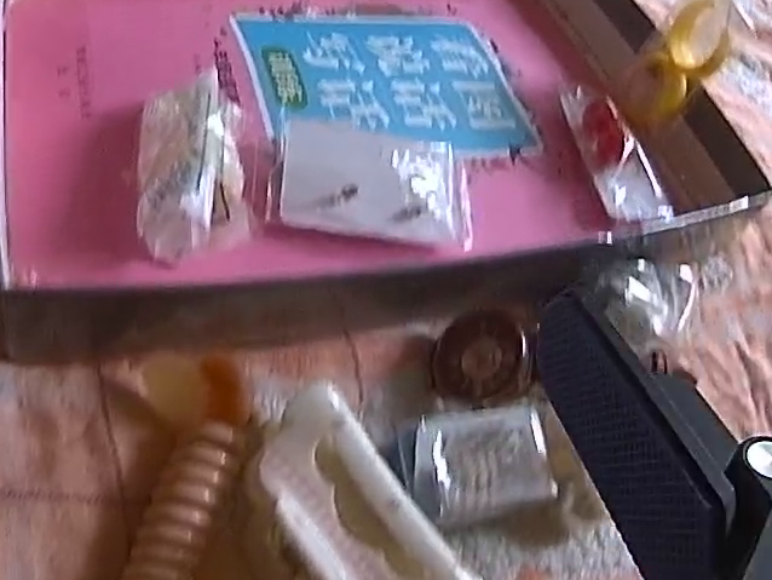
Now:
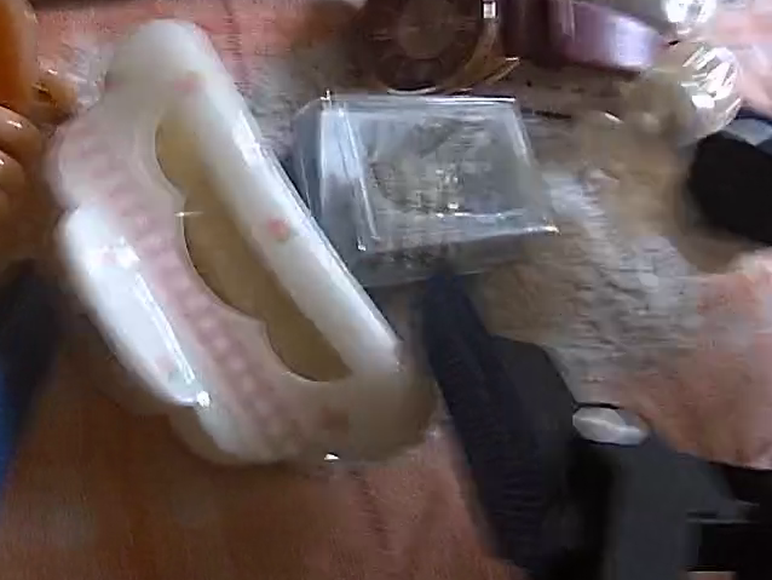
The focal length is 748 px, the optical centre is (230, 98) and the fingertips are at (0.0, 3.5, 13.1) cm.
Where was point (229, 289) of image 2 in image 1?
[361, 533]
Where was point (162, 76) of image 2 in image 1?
[321, 420]
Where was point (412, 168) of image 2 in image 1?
[470, 461]
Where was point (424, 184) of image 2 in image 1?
[478, 471]
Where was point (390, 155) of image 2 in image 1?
[457, 453]
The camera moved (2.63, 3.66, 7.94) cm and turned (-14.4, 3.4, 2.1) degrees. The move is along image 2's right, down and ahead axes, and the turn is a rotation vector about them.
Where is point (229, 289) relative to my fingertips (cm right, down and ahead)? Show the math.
Same point in image 1: (361, 533)
Lens distortion: too large to triangulate
Estimated depth ≈ 10.3 cm
Right of the camera = (x - centre x) × depth / focal length = (229 - 230) × 10.3 / 748 = 0.0 cm
Down from the camera = (y - centre y) × depth / focal length = (289 - 98) × 10.3 / 748 = 2.6 cm
Offset = (right, down, depth) - fingertips = (0.0, 2.6, 10.3) - (0.0, 3.5, 13.1) = (0.0, -0.9, -2.8) cm
Would closing now pinch that exact spot? maybe
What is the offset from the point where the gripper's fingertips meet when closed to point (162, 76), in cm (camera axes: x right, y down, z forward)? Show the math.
Same point in image 1: (321, 420)
Lens distortion: too large to triangulate
Estimated depth ≈ 11.4 cm
Right of the camera = (x - centre x) × depth / focal length = (162 - 230) × 11.4 / 748 = -1.0 cm
Down from the camera = (y - centre y) × depth / focal length = (76 - 98) × 11.4 / 748 = -0.3 cm
Offset = (right, down, depth) - fingertips = (-1.0, -0.3, 11.4) - (0.0, 3.5, 13.1) = (-1.0, -3.8, -1.7) cm
Would closing now pinch that exact spot? no
